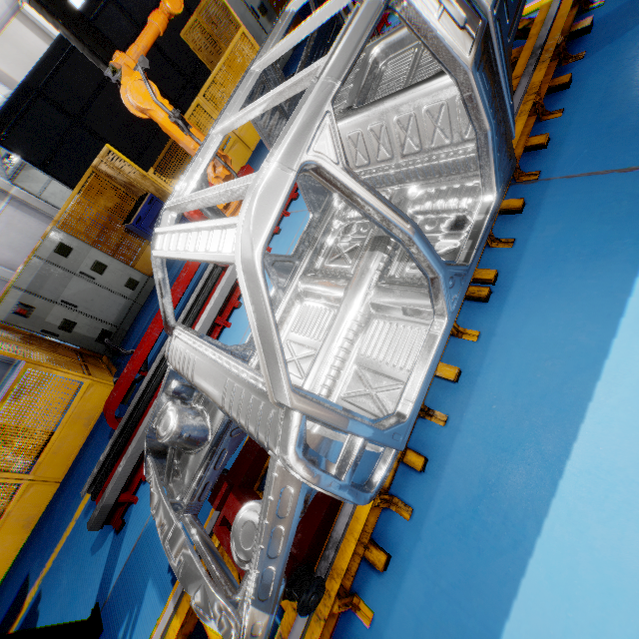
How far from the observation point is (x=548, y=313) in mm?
2100

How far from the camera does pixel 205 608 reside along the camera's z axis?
1.62 m

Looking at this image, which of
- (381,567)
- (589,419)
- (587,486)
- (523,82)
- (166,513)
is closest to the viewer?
(587,486)

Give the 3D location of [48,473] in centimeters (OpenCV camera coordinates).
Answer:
(-512, 292, 604)

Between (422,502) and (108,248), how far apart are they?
858 cm

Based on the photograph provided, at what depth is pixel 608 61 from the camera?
2629 mm

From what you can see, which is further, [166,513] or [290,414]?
[166,513]

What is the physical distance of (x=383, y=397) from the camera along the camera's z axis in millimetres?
2213

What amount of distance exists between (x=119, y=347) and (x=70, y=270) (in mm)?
1909

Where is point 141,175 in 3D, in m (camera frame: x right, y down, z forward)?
(-3.60, -2.91, 6.45)

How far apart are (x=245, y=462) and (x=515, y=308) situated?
244cm

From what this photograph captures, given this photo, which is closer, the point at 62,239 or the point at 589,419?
the point at 589,419

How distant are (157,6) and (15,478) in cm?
1487

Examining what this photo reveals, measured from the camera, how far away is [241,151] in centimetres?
741

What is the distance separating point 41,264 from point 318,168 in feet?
24.9

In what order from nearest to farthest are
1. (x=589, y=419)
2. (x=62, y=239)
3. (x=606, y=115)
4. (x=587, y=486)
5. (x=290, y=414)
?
(x=290, y=414)
(x=587, y=486)
(x=589, y=419)
(x=606, y=115)
(x=62, y=239)

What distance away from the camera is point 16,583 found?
546 cm

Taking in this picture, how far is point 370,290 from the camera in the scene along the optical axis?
8.54 feet

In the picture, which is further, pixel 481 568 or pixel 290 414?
pixel 481 568

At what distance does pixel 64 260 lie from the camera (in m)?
6.66

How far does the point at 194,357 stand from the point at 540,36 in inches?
159

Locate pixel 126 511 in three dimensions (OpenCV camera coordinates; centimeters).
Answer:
(-258, 257, 427)

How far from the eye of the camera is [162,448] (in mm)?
2650
